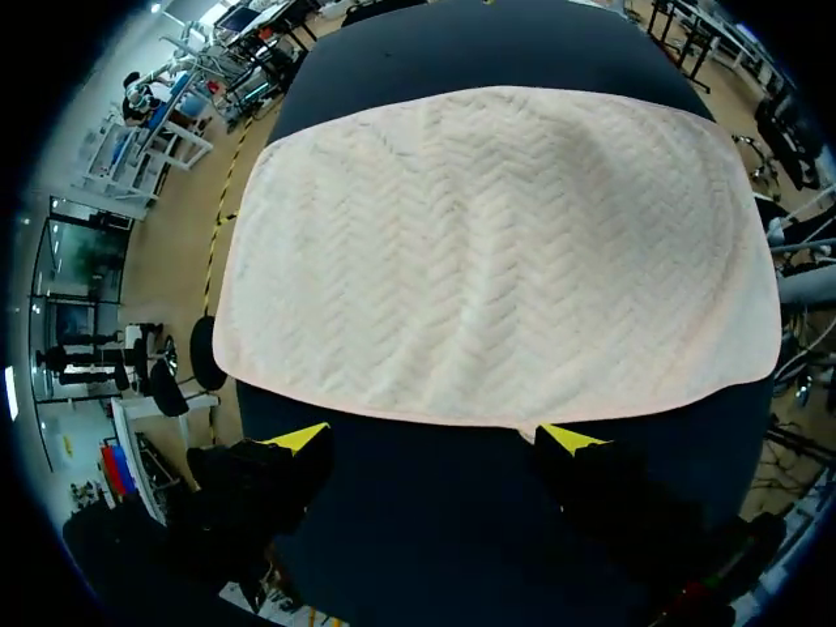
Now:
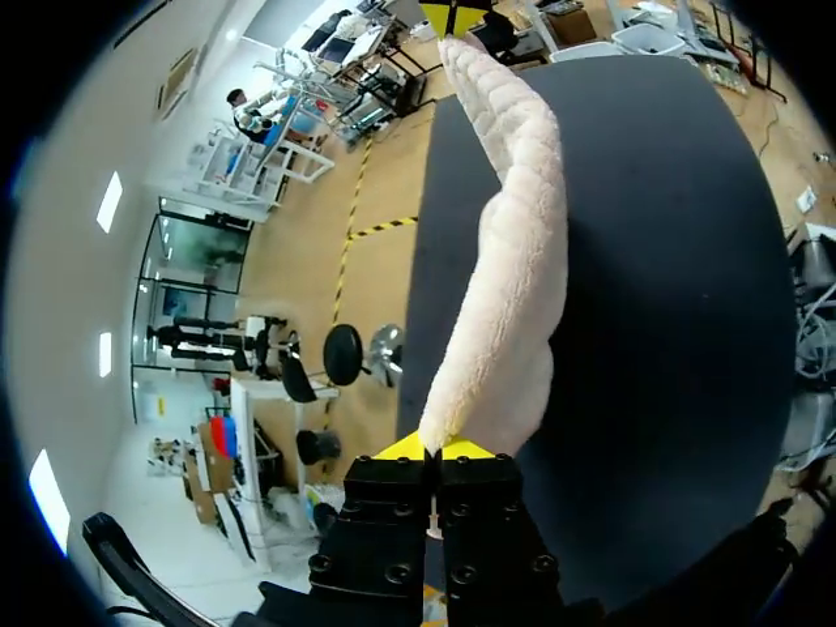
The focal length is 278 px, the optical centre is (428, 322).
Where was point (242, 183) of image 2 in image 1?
[124, 175]
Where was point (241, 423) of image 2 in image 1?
[127, 449]
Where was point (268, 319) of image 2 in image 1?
[144, 326]
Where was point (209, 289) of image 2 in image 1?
[95, 301]
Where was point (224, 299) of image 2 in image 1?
[107, 312]
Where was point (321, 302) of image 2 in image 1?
[193, 299]
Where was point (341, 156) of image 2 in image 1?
[220, 137]
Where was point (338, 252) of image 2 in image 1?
[208, 241]
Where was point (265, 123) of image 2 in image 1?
[153, 102]
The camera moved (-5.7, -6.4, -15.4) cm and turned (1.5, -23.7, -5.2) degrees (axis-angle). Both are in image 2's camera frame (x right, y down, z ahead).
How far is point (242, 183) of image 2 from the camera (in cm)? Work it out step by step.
In image 1: (124, 175)
Lens distortion: too large to triangulate
Depth by eye ≈ 255.1 cm
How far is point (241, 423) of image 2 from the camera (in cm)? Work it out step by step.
In image 1: (127, 449)
Lens distortion: too large to triangulate
Depth by eye ≈ 126.2 cm
